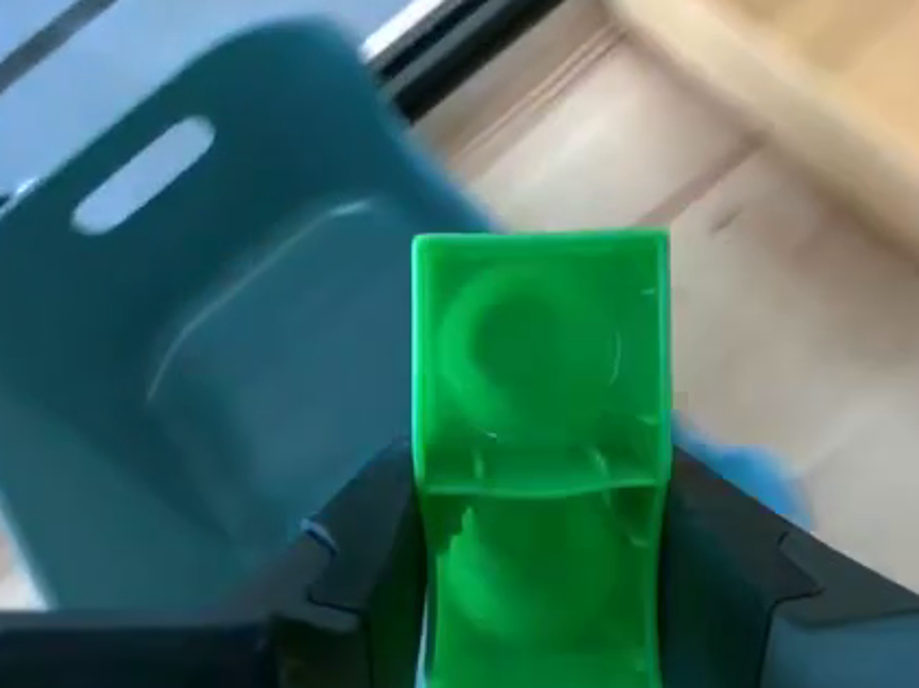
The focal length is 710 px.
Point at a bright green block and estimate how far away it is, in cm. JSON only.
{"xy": [541, 305], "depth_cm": 8.3}
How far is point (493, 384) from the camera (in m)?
0.084
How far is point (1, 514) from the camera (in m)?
0.172
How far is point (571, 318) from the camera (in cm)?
8.3
